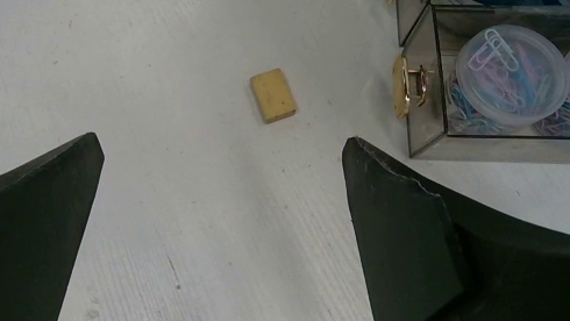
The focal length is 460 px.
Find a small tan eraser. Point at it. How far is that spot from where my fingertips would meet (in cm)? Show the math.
Where the fingertips would meet: at (220, 148), depth ~ 14.9 cm
Small tan eraser: at (271, 91), depth ~ 30.9 cm
Forward = object depth - fingertip depth = 30.9 - 14.9 = 16.0 cm
Right of the fingertips ~ 2.8 cm
Down from the fingertips ~ -2.1 cm
Distance = sqrt(forward**2 + right**2 + down**2) = sqrt(16.0**2 + 2.8**2 + (-2.1)**2) = 16.4 cm
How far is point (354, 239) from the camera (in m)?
0.28
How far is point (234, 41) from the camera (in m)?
0.34
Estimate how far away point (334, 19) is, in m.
0.34
